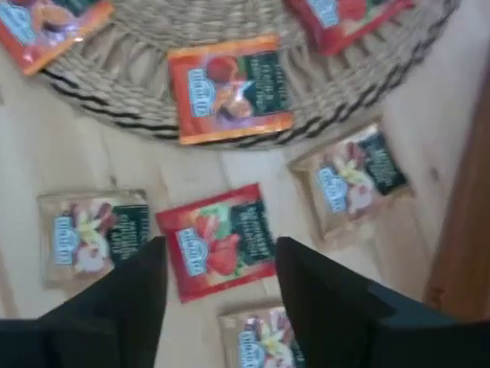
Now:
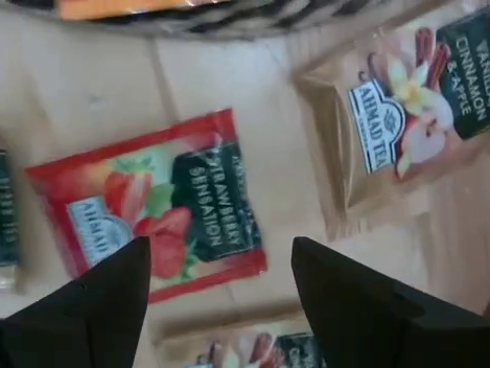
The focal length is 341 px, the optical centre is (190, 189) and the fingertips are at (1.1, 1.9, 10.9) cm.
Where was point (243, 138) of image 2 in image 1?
[266, 197]
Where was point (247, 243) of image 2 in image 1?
[270, 254]
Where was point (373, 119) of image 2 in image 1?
[330, 186]
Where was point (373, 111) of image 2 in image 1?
[329, 182]
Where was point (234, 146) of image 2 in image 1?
[261, 201]
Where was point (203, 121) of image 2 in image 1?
[244, 189]
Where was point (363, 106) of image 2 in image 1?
[323, 179]
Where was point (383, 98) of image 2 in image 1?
[334, 175]
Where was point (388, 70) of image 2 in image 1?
[334, 162]
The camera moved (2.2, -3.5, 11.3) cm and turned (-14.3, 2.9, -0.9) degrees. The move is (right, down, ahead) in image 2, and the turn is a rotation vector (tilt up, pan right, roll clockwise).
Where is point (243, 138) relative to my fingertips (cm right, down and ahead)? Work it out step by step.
In image 1: (266, 197)
Lens distortion: small
Corrected for the turn = (266, 197) rotated by (14.3, -2.9, 0.9) degrees = (250, 112)
Disparity in y = 112 − 138 = -26 px
Pixels from centre = 112 − 189 = -77 px
Depth = (focal length × move down − pixels from centre × move ahead) ÷ disparity = (341 × (-3.5) − (-77) × 11.3) ÷ (-26) = (-1193.5 − (-870.1)) ÷ (-26) = -323.4 ÷ (-26) = 12.4 cm
Right of the camera = (x − centre x) × depth ÷ focal length = (243 − 190) × 12.4 ÷ 341 = 1.9 cm
Down from the camera = (y − centre y) × depth ÷ focal length = (138 − 189) × 12.4 ÷ 341 = -1.9 cm
From the fingertips = (right, down, depth) − fingertips = (1.9, -1.9, 12.4) − (1.1, 1.9, 10.9) = (0.8, -3.8, 1.5) cm
Would closing now pinch that exact spot? no
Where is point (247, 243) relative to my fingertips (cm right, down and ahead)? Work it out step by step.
In image 1: (270, 254)
Lens distortion: small
Corrected for the turn = (270, 254) rotated by (14.3, -2.9, 0.9) degrees = (250, 169)
Disparity in y = 169 − 243 = -74 px
Pixels from centre = 169 − 189 = -20 px
Depth = (focal length × move down − pixels from centre × move ahead) ÷ disparity = (341 × (-3.5) − (-20) × 11.3) ÷ (-74) = (-1193.5 − (-226)) ÷ (-74) = -967.5 ÷ (-74) = 13.1 cm
Right of the camera = (x − centre x) × depth ÷ focal length = (247 − 190) × 13.1 ÷ 341 = 2.2 cm
Down from the camera = (y − centre y) × depth ÷ focal length = (243 − 189) × 13.1 ÷ 341 = 2.1 cm
From the fingertips = (right, down, depth) − fingertips = (2.2, 2.1, 13.1) − (1.1, 1.9, 10.9) = (1.1, 0.2, 2.2) cm
Would closing now pinch that exact spot? no
